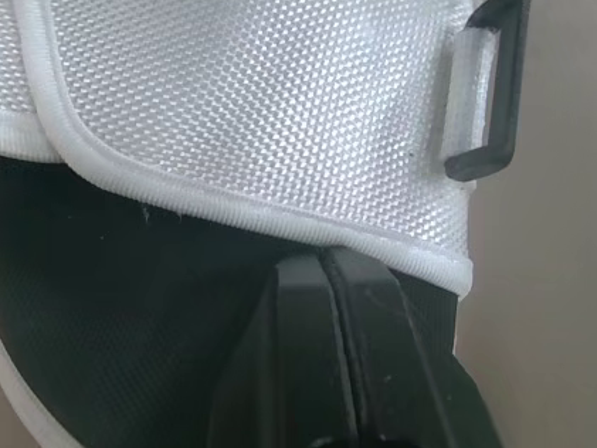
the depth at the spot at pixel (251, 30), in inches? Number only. 4.1
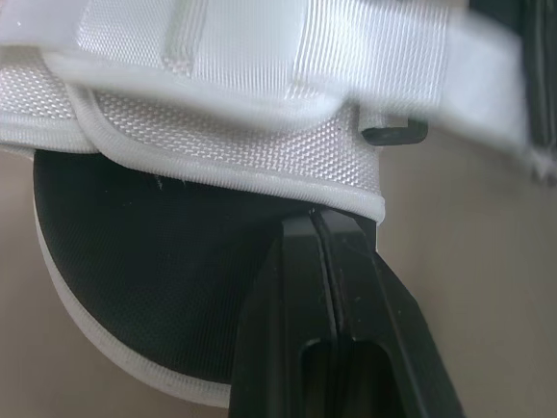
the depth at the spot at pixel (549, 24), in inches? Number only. 3.8
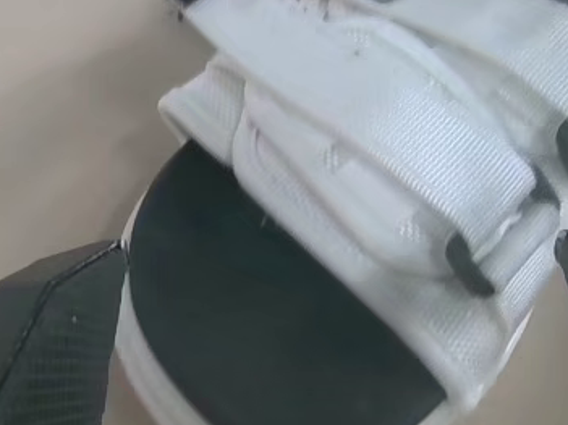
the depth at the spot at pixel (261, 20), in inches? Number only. 6.2
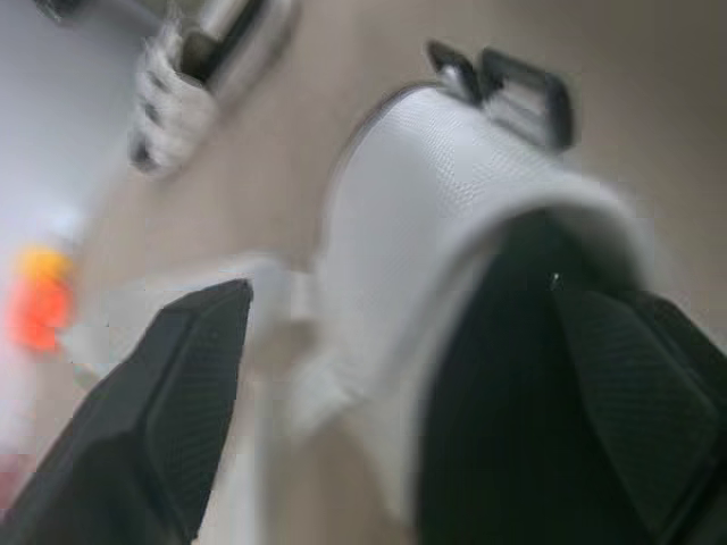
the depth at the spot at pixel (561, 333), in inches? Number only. 3.6
